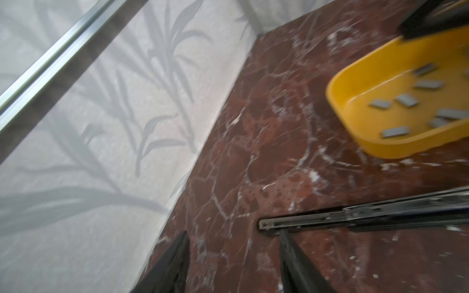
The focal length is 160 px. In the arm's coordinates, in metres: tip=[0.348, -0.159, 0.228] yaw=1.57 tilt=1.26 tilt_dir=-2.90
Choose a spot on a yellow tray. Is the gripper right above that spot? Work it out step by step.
Yellow tray: at (380, 149)
Where the gripper would land: (328, 272)
Offset right in the picture ≈ 0.120 m
Offset up in the picture ≈ 0.116 m
Picture right, in the arm's axes = (cos(yaw), sin(yaw)) = (cos(1.57), sin(1.57)) = (0.001, 1.000)
Picture up, in the arm's axes = (-sin(yaw), cos(yaw)) = (-1.000, 0.001)
Move = offset right × picture right + offset up × picture up = 0.120 × (0.001, 1.000) + 0.116 × (-1.000, 0.001) = (-0.116, 0.120) m
Target = tip + move = (0.348, -0.159) + (-0.116, 0.120) = (0.232, -0.039) m
Length of the move = √((-0.116)² + 0.120²) = 0.167 m
Lined up (within 0.02 m)? 0.167 ≥ 0.02, so no
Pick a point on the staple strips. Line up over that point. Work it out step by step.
Staple strips: at (395, 132)
Where the gripper would land: (328, 272)
Offset right in the picture ≈ 0.156 m
Offset up in the picture ≈ 0.153 m
Picture right, in the arm's axes = (cos(yaw), sin(yaw)) = (cos(1.57), sin(1.57)) = (0.001, 1.000)
Picture up, in the arm's axes = (-sin(yaw), cos(yaw)) = (-1.000, 0.001)
Move = offset right × picture right + offset up × picture up = 0.156 × (0.001, 1.000) + 0.153 × (-1.000, 0.001) = (-0.153, 0.156) m
Target = tip + move = (0.348, -0.159) + (-0.153, 0.156) = (0.195, -0.003) m
Length of the move = √((-0.153)² + 0.156²) = 0.219 m
Lined up before the move (within 0.02 m)? 0.219 ≥ 0.02, so no
